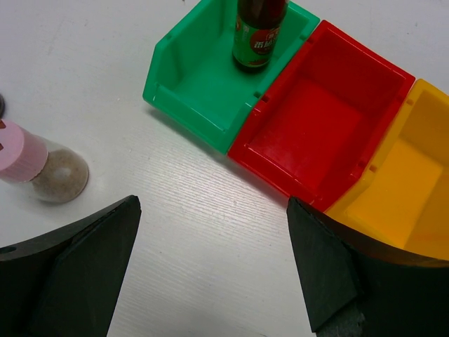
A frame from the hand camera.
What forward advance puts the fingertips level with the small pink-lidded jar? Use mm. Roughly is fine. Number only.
72
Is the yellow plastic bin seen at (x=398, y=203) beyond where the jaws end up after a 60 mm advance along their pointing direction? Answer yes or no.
yes
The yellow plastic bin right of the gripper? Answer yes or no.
yes
